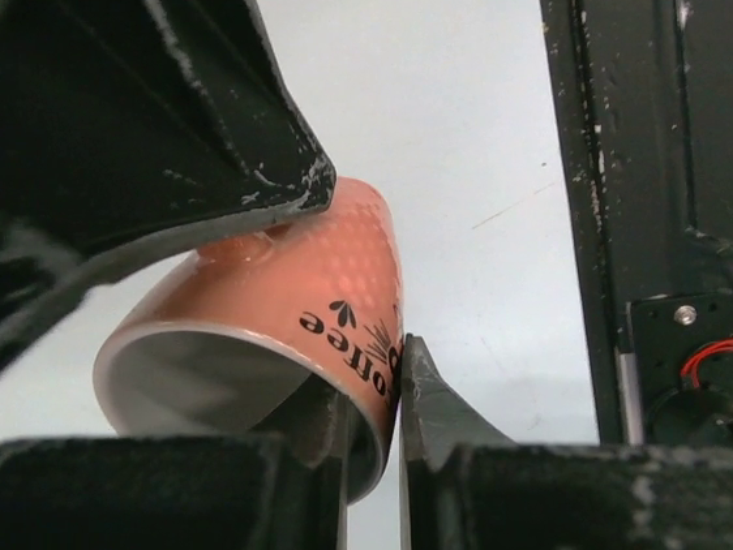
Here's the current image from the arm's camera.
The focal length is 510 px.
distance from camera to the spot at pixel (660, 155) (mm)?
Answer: That's 355 mm.
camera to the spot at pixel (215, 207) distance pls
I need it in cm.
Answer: The depth is 9.1 cm.
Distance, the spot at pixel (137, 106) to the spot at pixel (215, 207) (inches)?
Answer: It comes to 0.8 in.
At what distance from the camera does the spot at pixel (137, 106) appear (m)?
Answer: I'd say 0.077 m.
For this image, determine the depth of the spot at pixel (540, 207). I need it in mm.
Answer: Depth: 385 mm.
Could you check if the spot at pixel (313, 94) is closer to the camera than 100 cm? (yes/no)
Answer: Yes.
